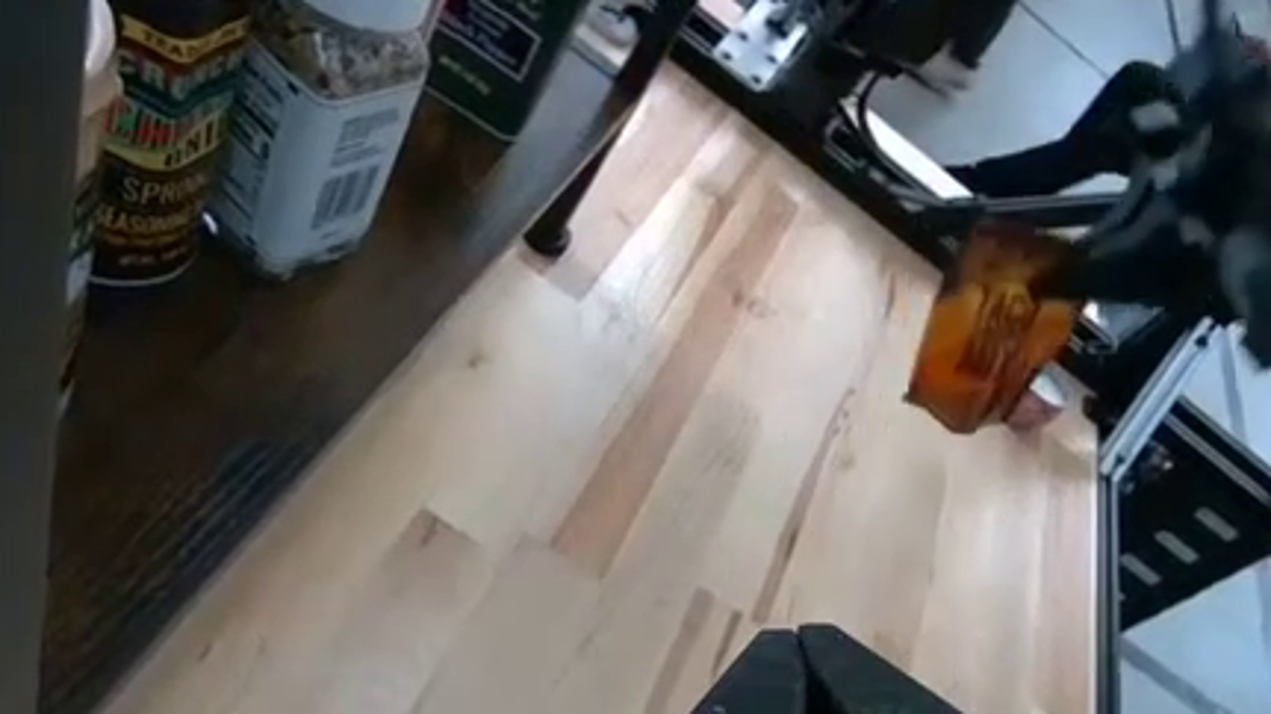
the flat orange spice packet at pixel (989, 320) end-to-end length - 4.2 inches
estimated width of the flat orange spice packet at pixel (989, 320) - 2.8 inches
